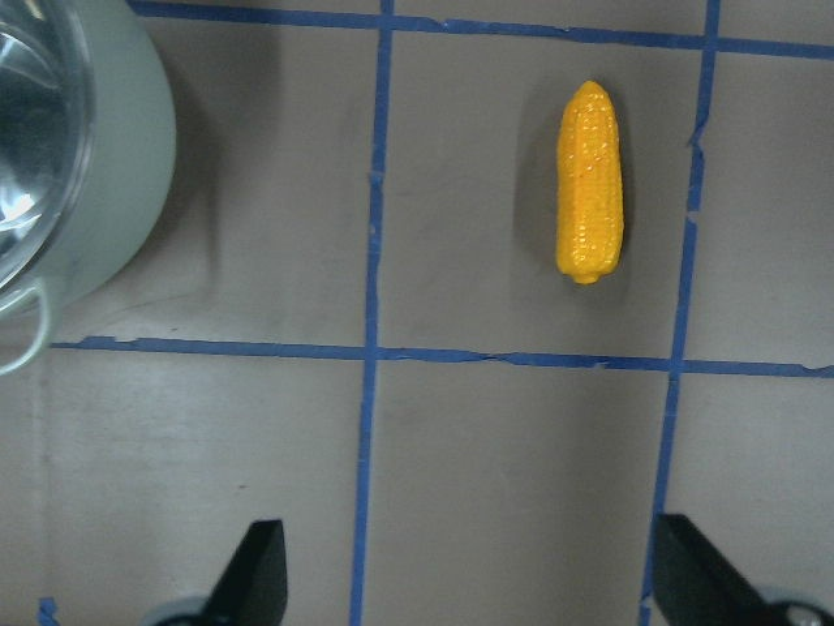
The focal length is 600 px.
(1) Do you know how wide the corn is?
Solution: 0.040 m
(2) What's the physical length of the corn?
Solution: 0.137 m
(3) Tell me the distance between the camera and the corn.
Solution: 0.405 m
